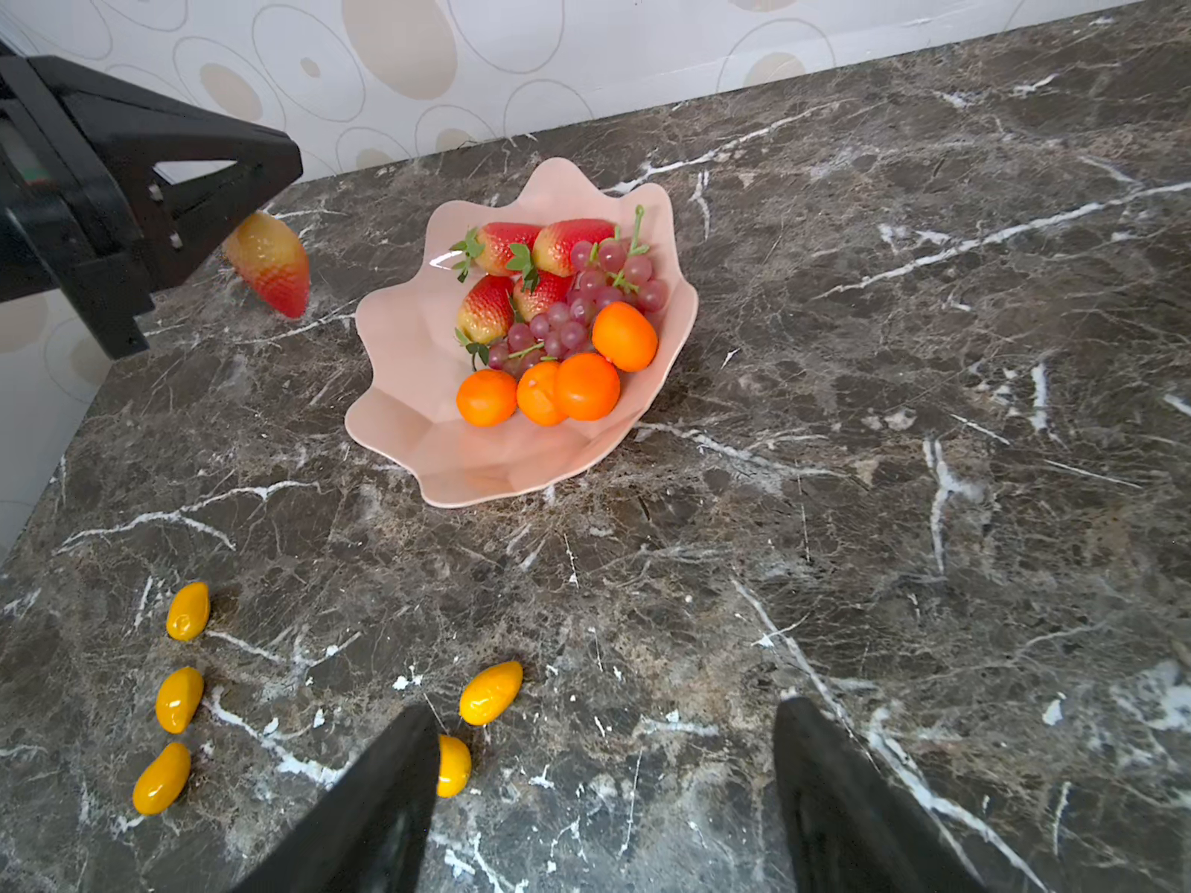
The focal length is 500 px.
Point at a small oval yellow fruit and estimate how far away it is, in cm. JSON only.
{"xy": [491, 690], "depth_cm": 28.4}
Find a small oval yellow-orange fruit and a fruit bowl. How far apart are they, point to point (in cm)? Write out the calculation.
Small oval yellow-orange fruit: at (184, 686), depth ≈ 35.3 cm
Fruit bowl: at (467, 463), depth ≈ 33.4 cm
Difference in the image plane ≈ 25.3 cm
Depth difference = 35.3 − 33.4 = 1.9 cm
Distance = √(difference in the image plane² + depth difference²) = √(25.3² + 1.9²) = 25.4 cm
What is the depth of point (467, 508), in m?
0.362
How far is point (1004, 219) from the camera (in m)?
0.326
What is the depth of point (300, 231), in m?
0.569
